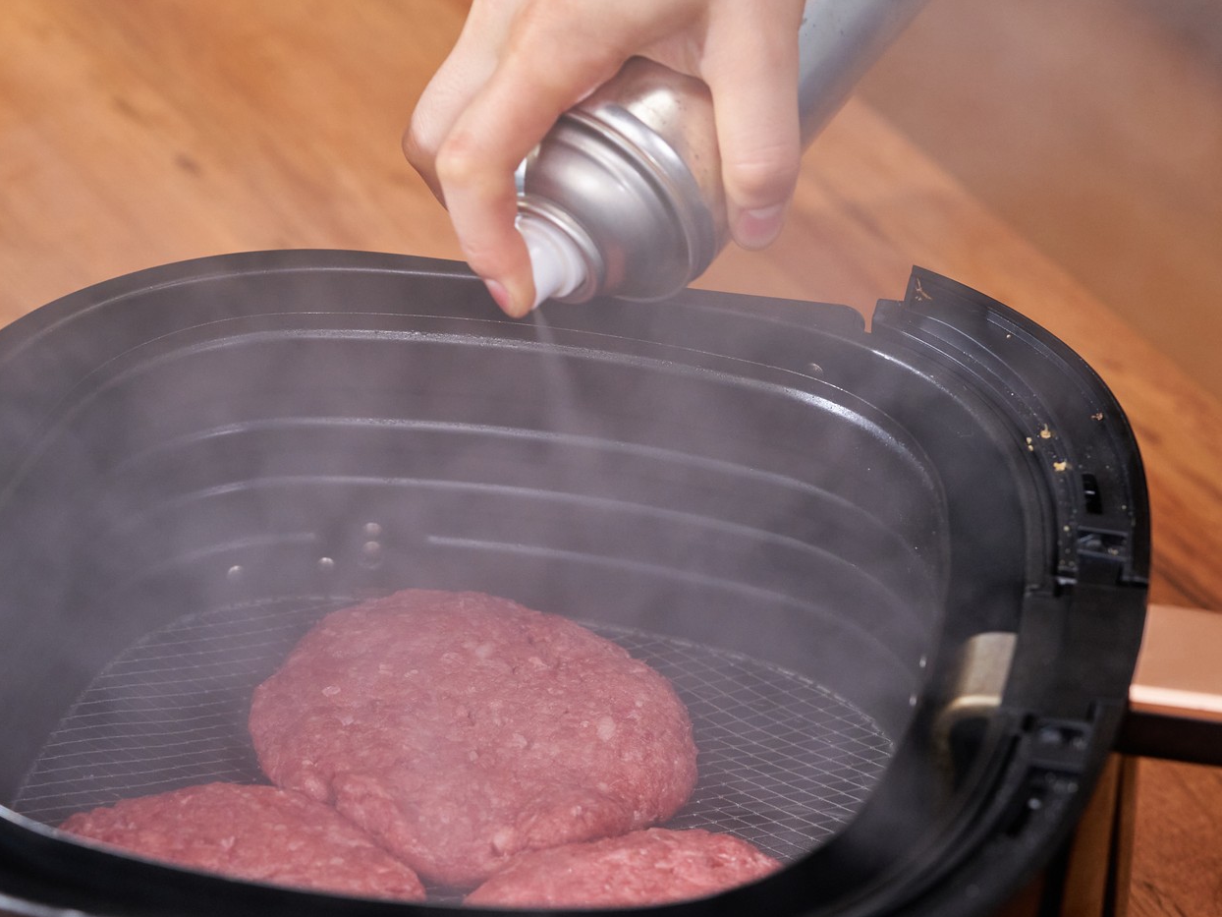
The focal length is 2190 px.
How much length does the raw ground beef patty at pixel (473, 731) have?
about 11.1 centimetres

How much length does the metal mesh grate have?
about 21.0 centimetres

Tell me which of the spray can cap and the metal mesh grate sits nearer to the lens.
the spray can cap

